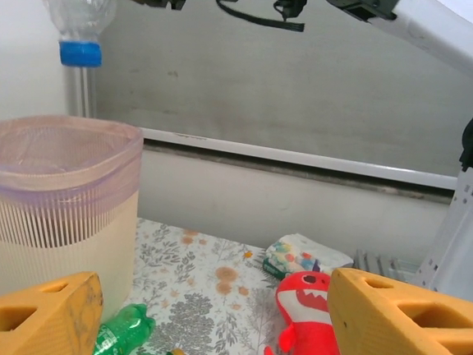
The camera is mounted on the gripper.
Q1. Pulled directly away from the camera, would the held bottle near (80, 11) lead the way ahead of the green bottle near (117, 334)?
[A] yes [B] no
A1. [B]

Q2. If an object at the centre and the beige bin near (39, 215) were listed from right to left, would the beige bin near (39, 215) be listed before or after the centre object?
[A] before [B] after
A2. [B]

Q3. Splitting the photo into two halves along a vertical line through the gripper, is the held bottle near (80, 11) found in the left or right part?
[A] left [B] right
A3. [A]

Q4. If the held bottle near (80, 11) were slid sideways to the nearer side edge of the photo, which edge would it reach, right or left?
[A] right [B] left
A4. [B]

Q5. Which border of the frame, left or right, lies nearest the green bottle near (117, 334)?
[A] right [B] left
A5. [B]

